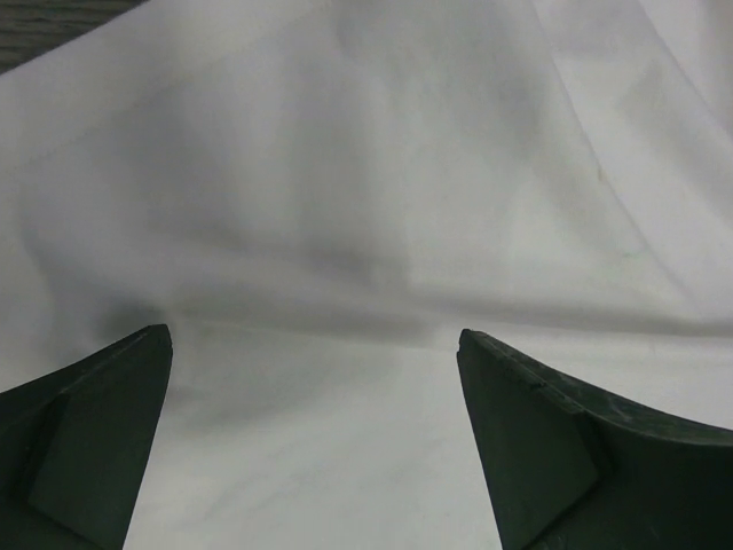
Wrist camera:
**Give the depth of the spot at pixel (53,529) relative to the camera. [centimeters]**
7.9 cm, roughly.

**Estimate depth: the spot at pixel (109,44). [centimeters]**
About 12.2 cm from the camera.

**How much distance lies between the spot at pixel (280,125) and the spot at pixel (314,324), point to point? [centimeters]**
Around 6.5 cm, point to point.

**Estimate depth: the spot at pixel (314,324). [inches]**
Close to 6.5 in.

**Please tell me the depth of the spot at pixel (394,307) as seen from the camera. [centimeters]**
Maybe 17.7 cm.

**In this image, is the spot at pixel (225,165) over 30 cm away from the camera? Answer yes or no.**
No

